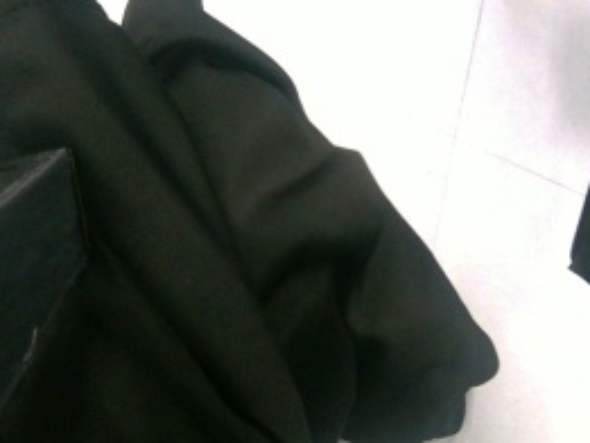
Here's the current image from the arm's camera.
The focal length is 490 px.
- How far is point [586, 335] from me, looking through this camera?
(a) 35.1 cm
(b) 21.1 cm
- b
- As seen in the photo, which lies farther from the camera: point [423, 358] or point [1, 125]?
(a) point [1, 125]
(b) point [423, 358]
- b
- camera to point [428, 71] distance pls
(a) 6.6 cm
(b) 3.4 cm
(c) 12.9 cm
(d) 25.2 cm
- d
- At what distance from the camera does point [272, 380] appear?
(a) 2.5 cm
(b) 9.1 cm
(c) 4.8 cm
(d) 1.3 cm
- b
- Next, the distance between point [1, 125] and point [423, 358].
(a) 54.3 cm
(b) 12.3 cm
(c) 25.8 cm
- b
- Estimate how far from the lens point [509, 123] is.
(a) 14.2 cm
(b) 25.1 cm
- b
- Please tell me the depth of point [394, 30] as seen from the camera.
(a) 12.8 cm
(b) 25.8 cm
- b
- What distance is there between point [586, 335] and point [272, 380]?
(a) 10.0 cm
(b) 17.8 cm
- b
